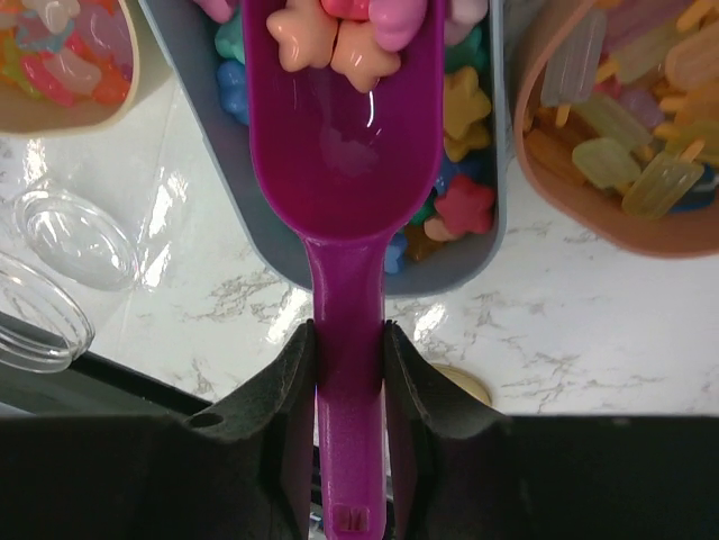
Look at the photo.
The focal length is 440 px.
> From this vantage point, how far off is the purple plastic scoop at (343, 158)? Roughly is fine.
I'd say 5in.
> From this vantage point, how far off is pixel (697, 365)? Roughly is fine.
I'd say 10in.
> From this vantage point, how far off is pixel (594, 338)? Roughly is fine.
I'd say 10in.
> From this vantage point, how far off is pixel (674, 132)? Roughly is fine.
I'd say 6in.
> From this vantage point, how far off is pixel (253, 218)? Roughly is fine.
I'd say 7in.
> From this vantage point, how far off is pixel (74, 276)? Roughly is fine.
I'd say 11in.
